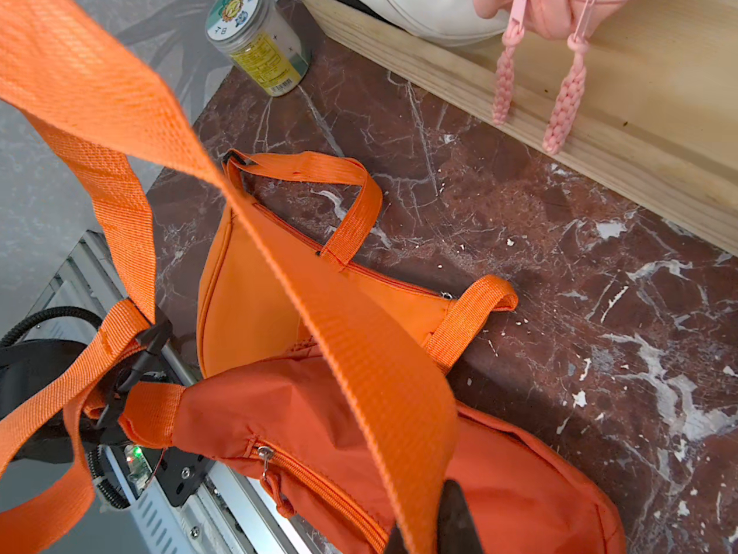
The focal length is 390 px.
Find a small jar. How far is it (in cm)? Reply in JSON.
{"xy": [249, 28], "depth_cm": 42.2}
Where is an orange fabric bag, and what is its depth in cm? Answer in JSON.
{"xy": [357, 408], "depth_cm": 7.0}
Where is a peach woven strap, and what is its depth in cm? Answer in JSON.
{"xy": [310, 167], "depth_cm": 43.6}
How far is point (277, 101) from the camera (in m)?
0.500
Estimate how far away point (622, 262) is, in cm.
30.1
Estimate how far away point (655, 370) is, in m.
0.274
